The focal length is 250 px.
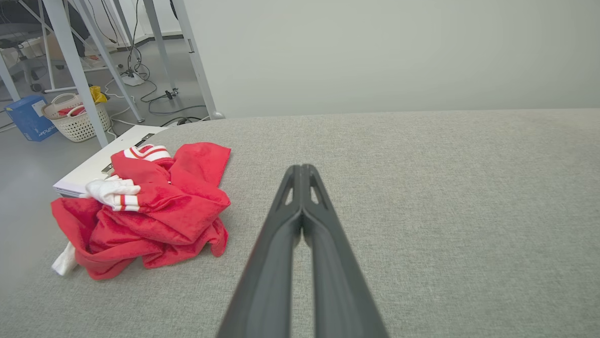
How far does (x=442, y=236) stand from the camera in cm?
24.2

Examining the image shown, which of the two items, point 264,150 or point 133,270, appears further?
point 264,150

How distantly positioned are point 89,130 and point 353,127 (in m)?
1.35

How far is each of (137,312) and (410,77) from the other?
0.67 metres

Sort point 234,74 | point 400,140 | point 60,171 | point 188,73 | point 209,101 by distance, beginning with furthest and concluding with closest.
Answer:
point 188,73 > point 60,171 > point 209,101 > point 234,74 > point 400,140

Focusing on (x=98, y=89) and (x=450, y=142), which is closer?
(x=450, y=142)

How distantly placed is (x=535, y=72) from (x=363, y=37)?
0.41 metres

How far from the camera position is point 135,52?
6.586 feet

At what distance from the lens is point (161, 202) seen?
0.750 feet

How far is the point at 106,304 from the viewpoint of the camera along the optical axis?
21.9 cm

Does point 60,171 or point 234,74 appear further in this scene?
point 60,171

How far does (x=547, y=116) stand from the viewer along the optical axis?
408mm

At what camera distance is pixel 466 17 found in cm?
50.7

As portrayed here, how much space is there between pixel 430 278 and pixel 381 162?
0.492 ft

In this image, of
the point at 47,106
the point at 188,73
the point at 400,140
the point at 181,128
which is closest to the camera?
the point at 400,140

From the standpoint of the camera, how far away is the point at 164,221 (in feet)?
0.72

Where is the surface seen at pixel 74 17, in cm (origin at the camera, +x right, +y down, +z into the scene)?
(-173.8, -117.0, 171.0)

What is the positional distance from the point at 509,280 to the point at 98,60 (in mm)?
2868

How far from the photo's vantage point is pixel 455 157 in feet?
1.06

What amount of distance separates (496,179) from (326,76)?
17.74 inches

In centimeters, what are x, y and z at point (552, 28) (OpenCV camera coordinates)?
(53.9, -29.9, 50.0)

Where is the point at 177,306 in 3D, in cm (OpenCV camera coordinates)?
(-10.6, 12.0, 21.5)

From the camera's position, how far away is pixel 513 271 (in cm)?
21.4
